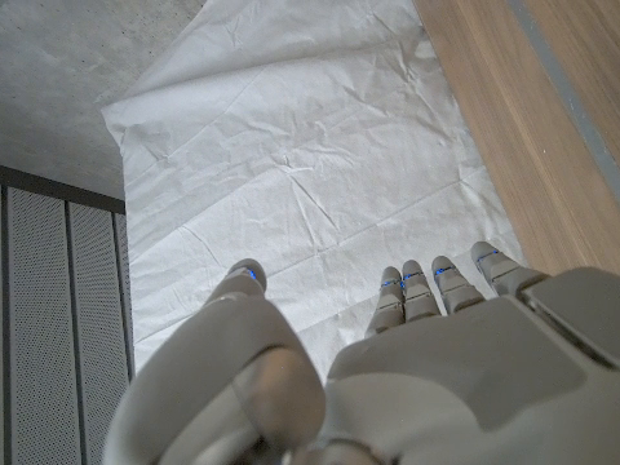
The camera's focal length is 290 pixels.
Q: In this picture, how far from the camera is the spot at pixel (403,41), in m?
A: Looks like 0.568 m.
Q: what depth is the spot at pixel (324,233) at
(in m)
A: The spot at pixel (324,233) sits about 0.563 m away.
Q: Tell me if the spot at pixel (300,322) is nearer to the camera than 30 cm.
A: no
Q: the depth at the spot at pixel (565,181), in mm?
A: It's about 249 mm away.
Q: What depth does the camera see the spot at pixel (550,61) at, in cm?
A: About 22.0 cm from the camera.
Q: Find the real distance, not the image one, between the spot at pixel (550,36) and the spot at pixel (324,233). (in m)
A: Looks like 0.413 m.
